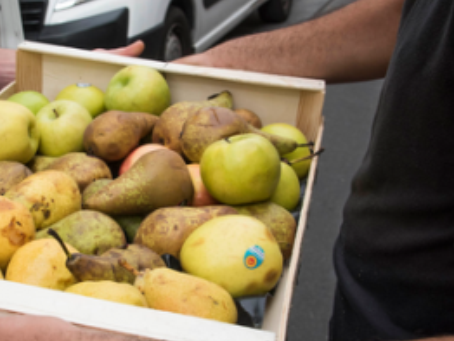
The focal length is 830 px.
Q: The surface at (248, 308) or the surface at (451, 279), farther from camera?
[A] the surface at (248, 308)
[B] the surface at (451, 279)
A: [A] the surface at (248, 308)
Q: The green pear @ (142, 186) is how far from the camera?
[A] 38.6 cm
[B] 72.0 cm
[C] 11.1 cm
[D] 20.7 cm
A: [B] 72.0 cm
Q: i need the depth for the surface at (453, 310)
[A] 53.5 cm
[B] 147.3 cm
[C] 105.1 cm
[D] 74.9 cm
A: [A] 53.5 cm
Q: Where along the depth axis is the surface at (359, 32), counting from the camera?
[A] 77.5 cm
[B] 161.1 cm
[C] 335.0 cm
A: [A] 77.5 cm
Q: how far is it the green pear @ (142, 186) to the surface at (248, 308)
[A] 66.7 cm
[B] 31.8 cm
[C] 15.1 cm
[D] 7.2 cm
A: [C] 15.1 cm
